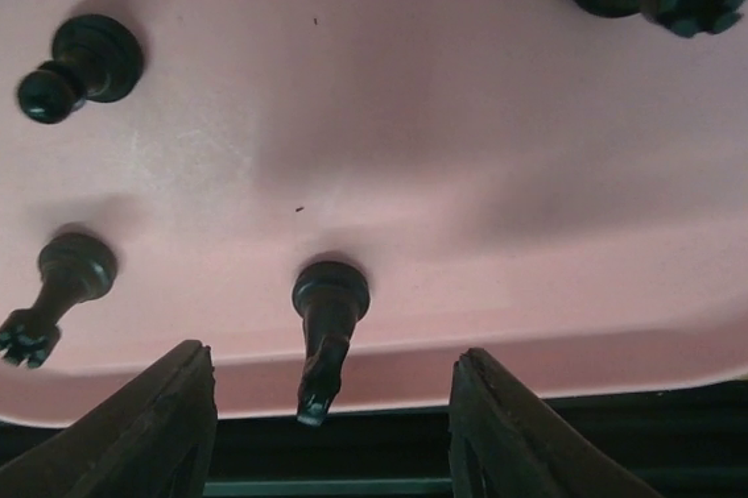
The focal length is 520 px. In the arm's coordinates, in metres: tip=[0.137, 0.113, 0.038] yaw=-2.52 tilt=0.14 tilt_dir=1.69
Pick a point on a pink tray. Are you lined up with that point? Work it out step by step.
Pink tray: at (376, 61)
Going straight down, the gripper lands at: (340, 341)
Offset right in the picture ≈ 0.004 m
Offset up in the picture ≈ 0.050 m
Picture right, in the arm's axes = (cos(yaw), sin(yaw)) = (cos(-2.52), sin(-2.52)) = (-0.813, -0.582)
Picture up, in the arm's axes = (-sin(yaw), cos(yaw)) = (0.582, -0.813)
Move = offset right × picture right + offset up × picture up = 0.004 × (-0.813, -0.582) + 0.050 × (0.582, -0.813) = (0.026, -0.043) m
Target = tip + move = (0.137, 0.113) + (0.026, -0.043) = (0.163, 0.070) m
Distance to move = √(0.026² + (-0.043)²) = 0.050 m
Lined up (within 0.02 m)? 0.050 ≥ 0.02, so no
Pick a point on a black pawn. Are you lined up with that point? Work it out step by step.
Black pawn: at (95, 66)
Going straight down, the gripper lands at: (340, 341)
Offset right in the picture ≈ -0.043 m
Offset up in the picture ≈ 0.052 m
Picture right, in the arm's axes = (cos(yaw), sin(yaw)) = (cos(-2.52), sin(-2.52)) = (-0.813, -0.582)
Picture up, in the arm's axes = (-sin(yaw), cos(yaw)) = (0.582, -0.813)
Move = offset right × picture right + offset up × picture up = -0.043 × (-0.813, -0.582) + 0.052 × (0.582, -0.813) = (0.065, -0.017) m
Target = tip + move = (0.137, 0.113) + (0.065, -0.017) = (0.202, 0.096) m
Distance to move = √(0.065² + (-0.017)²) = 0.067 m
Lined up (within 0.02 m)? 0.067 ≥ 0.02, so no
